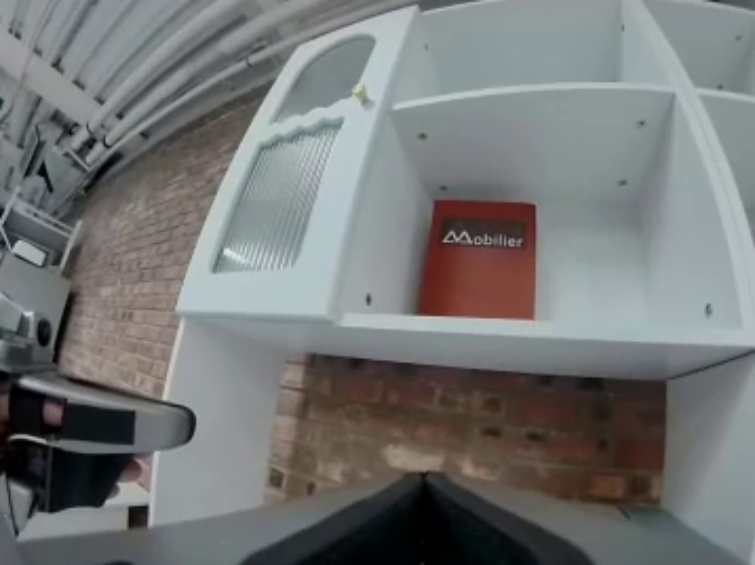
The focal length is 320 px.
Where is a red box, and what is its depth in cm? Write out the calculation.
Location: (481, 258)
Edge pixels: (424, 257), (534, 261)
Size in the image = sqrt((534 - 424)^2 + (261 - 257)^2) = 110 px
Real size ≈ 17.0 cm
Distance from the camera = focal length * real size / size in the image = 320 * 17.0 / 110 = 49.5 cm
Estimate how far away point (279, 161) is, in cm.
44.6
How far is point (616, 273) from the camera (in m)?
0.485
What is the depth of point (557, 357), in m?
0.340
